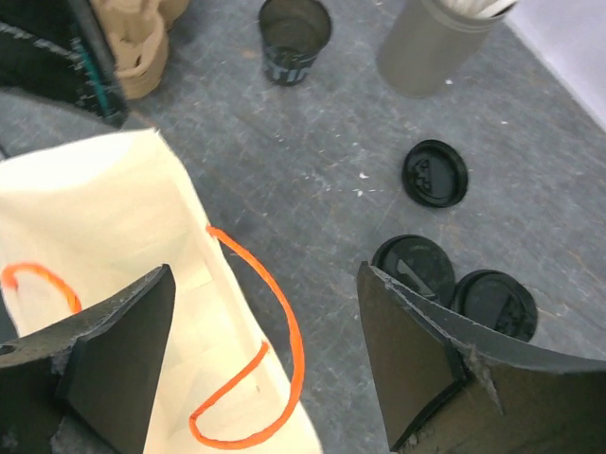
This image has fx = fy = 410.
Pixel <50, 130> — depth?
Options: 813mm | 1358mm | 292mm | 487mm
487mm
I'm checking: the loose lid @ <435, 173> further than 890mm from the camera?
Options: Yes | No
No
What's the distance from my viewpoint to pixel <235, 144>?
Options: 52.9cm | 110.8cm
52.9cm
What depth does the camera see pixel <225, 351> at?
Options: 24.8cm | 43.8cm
43.8cm
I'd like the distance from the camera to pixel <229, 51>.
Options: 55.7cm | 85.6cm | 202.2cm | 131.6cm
55.7cm
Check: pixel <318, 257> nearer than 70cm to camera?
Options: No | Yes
Yes
